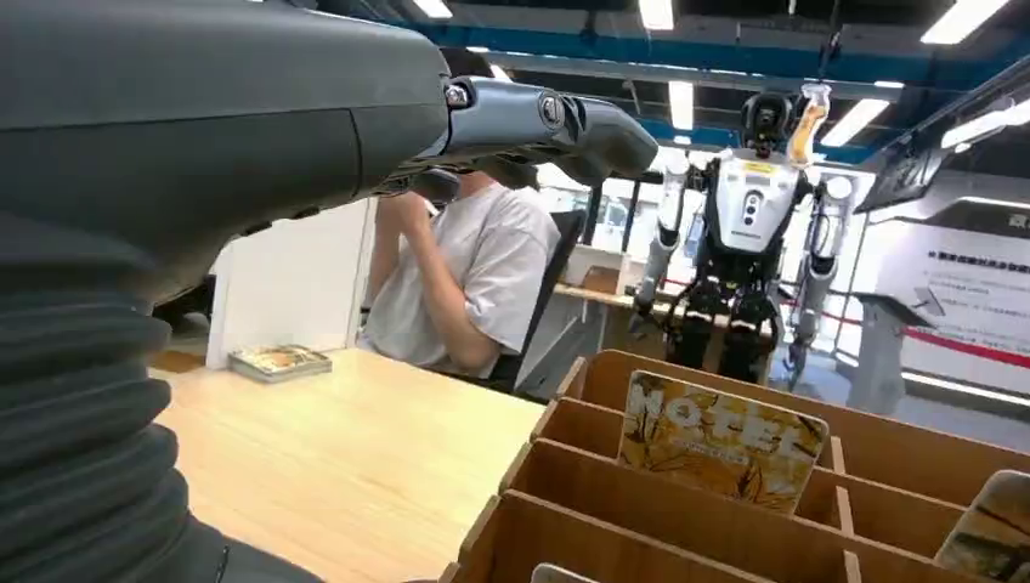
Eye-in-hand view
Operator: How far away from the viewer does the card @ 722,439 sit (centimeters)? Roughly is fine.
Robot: Roughly 14 cm.
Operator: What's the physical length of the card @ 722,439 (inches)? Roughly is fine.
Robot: My estimate is 2 in.
